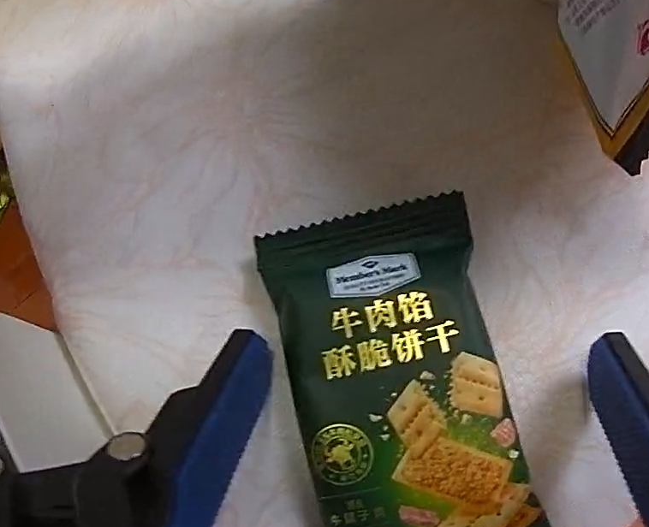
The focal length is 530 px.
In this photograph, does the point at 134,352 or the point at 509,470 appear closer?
the point at 509,470

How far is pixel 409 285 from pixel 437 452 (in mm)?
59

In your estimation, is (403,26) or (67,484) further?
(403,26)

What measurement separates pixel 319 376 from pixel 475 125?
11.6 cm

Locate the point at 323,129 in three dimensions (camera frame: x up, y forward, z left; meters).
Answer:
(0.054, 0.208, 0.001)

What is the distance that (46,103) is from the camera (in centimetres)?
23.1

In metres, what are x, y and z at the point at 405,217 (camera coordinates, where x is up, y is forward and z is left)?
(0.017, 0.190, -0.029)

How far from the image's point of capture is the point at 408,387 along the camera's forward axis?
0.563 ft

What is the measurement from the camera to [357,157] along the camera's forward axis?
0.203 m

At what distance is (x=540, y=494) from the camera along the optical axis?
0.542ft

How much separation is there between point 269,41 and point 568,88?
13.6 centimetres

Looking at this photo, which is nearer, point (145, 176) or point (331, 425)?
point (331, 425)

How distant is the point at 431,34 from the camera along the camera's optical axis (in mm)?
213

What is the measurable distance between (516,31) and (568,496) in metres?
0.199

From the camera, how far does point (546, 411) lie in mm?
173

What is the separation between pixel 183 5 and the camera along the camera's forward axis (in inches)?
9.09

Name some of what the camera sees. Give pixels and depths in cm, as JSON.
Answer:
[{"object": "round table", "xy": [253, 50], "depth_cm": 22.0}, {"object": "dark green cracker packet", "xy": [416, 409], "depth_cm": 16.9}]

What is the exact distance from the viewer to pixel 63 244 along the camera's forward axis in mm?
213
